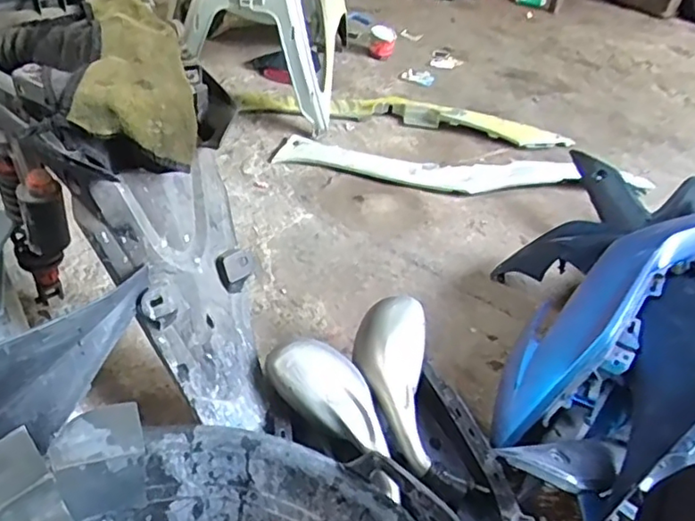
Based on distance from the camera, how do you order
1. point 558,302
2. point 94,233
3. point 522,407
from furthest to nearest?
point 558,302 → point 522,407 → point 94,233

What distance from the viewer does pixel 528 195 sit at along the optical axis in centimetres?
131.1

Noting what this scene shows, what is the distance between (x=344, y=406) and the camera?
74.4 centimetres

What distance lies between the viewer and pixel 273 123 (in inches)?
54.98

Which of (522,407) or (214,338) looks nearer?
(214,338)

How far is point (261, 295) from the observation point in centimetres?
100.5

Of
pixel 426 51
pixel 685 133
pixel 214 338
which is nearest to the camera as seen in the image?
pixel 214 338

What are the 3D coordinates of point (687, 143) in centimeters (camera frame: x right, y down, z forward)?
(83.9, -29.0, 154.9)

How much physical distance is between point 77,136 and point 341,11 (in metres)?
0.90

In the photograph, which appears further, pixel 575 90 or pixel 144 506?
pixel 575 90

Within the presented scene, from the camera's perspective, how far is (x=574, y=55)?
5.710 feet

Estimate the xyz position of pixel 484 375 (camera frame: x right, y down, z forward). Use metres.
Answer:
(0.210, 0.176, 0.943)

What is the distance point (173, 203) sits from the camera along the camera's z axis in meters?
0.67

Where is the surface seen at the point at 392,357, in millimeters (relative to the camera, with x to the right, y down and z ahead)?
(58, 128, 804)

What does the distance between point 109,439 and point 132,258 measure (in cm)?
21.4

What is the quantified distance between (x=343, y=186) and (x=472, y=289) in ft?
1.19

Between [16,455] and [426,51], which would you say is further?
[426,51]

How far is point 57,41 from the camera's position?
2.229 feet

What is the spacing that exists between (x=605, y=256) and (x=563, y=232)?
0.14 metres

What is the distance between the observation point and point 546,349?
2.746 feet

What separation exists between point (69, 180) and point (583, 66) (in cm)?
149.2

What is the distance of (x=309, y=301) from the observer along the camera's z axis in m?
1.01

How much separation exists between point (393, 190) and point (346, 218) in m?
0.15
